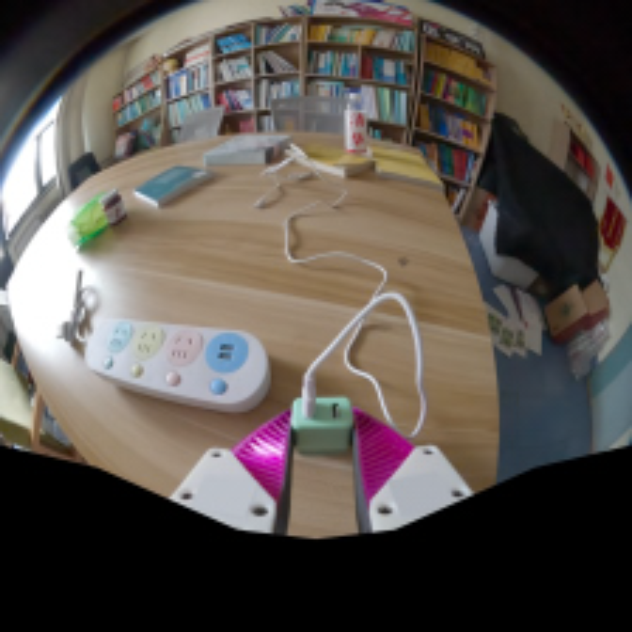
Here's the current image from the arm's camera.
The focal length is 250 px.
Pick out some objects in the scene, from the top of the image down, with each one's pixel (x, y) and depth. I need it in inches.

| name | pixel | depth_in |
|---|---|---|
| white bottle | [354, 114] | 18.7 |
| gray chair | [308, 114] | 43.2 |
| gray chair | [201, 125] | 58.9 |
| yellow book | [337, 162] | 19.9 |
| yellow book | [399, 165] | 21.9 |
| blue book | [176, 181] | 19.2 |
| white charging cable | [272, 196] | 17.4 |
| white power strip | [207, 368] | 7.7 |

